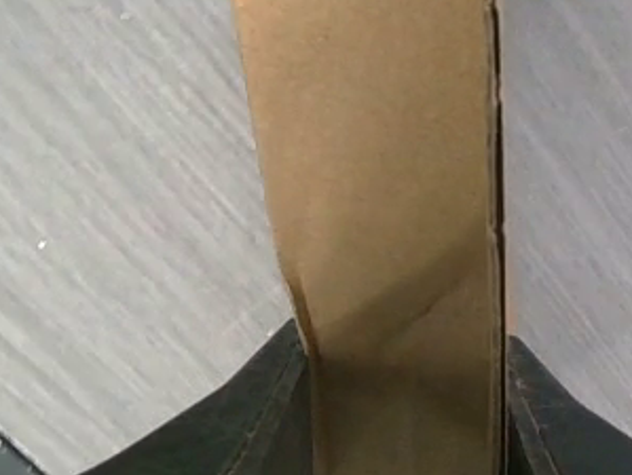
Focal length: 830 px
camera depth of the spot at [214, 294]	0.270 m
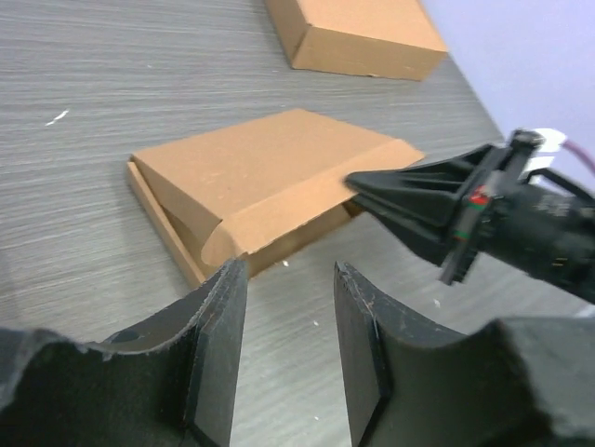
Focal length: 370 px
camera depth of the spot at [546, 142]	0.276 m
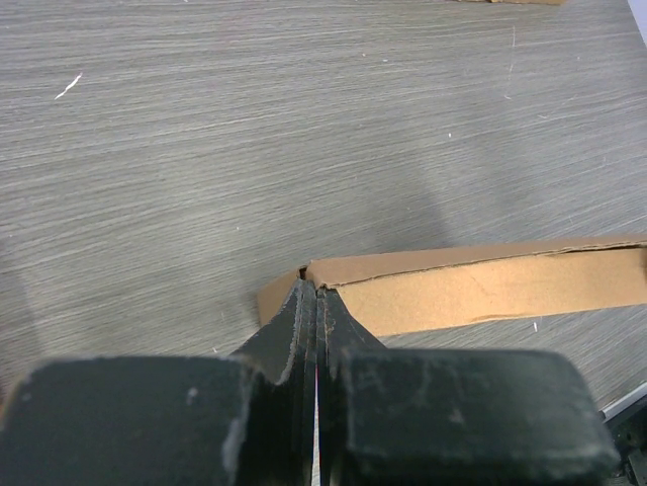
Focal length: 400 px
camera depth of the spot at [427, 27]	0.390 m
